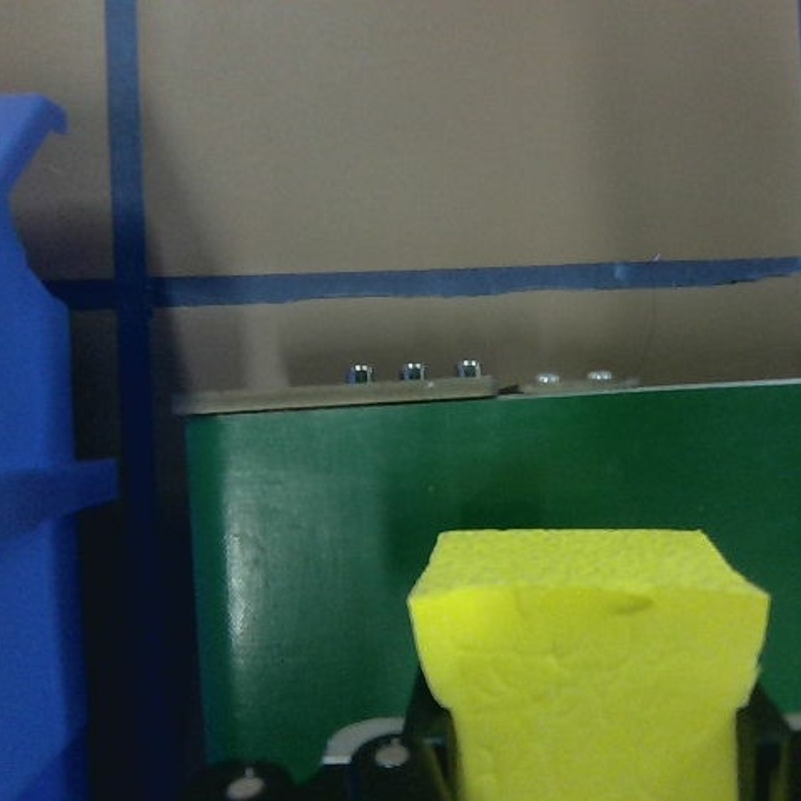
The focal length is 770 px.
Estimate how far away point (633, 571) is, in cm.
14.2
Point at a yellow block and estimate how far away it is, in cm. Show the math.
Location: (589, 658)
Endpoints: (421, 664), (756, 664)
Apparent size = 756 − 421 = 335 px
True size ≈ 5.9 cm
Distance from the camera = focal length × true size ÷ apparent size = 770 × 5.9 ÷ 335 = 13.6 cm
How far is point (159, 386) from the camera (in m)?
0.250
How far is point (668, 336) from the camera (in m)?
0.268
